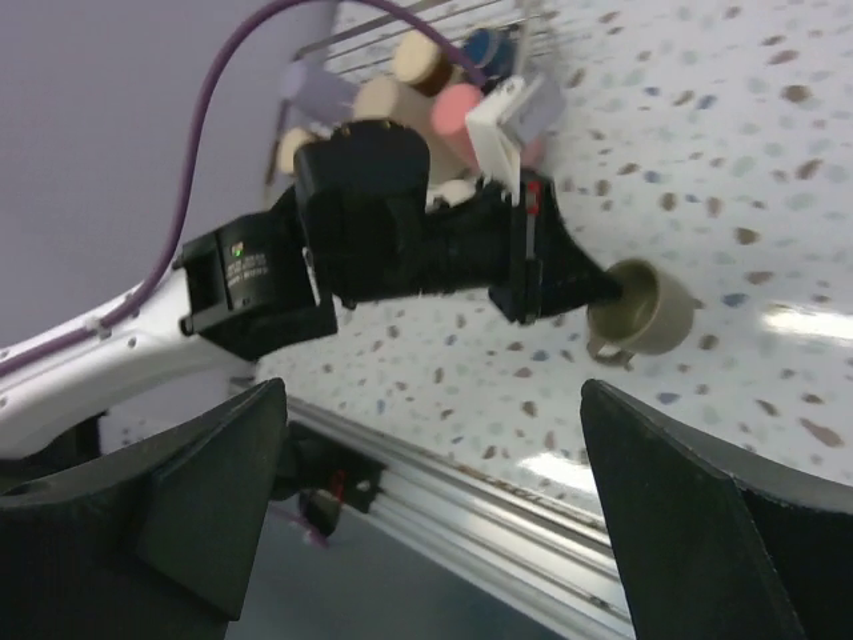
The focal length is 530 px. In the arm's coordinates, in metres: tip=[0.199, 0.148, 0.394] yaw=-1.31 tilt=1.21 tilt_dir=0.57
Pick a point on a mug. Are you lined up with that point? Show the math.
Mug: at (632, 330)
Going straight down, the gripper lands at: (717, 428)
Error right in the picture ≈ -0.029 m
Error up in the picture ≈ 0.070 m
Picture right, in the arm's axes = (cos(yaw), sin(yaw)) = (cos(-1.31), sin(-1.31)) = (0.258, -0.966)
Picture up, in the arm's axes = (-sin(yaw), cos(yaw)) = (0.966, 0.258)
Move = error right × picture right + error up × picture up = -0.029 × (0.258, -0.966) + 0.070 × (0.966, 0.258) = (0.060, 0.046) m
Target = tip + move = (0.199, 0.148) + (0.060, 0.046) = (0.259, 0.194) m
Length of the move = √(0.060² + 0.046²) = 0.076 m
Lined up (within 0.02 m)? 0.076 ≥ 0.02, so no
